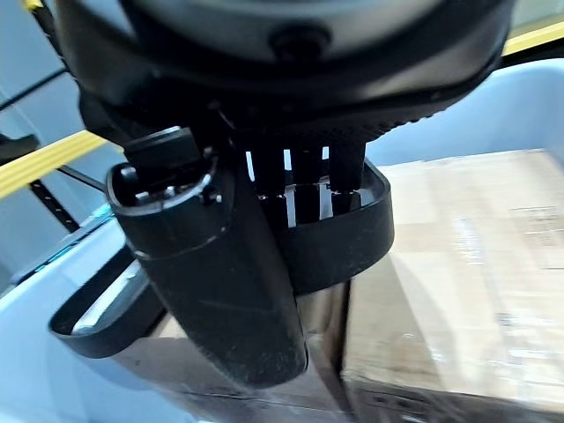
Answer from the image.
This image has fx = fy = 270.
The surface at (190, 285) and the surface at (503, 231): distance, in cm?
21.9
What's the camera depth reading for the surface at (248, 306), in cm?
7.6
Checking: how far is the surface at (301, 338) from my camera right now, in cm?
9.2
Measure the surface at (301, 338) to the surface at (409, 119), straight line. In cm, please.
7.6
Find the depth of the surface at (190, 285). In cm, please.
6.8
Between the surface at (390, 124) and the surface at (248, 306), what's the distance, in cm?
6.4
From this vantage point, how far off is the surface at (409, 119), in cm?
7.0
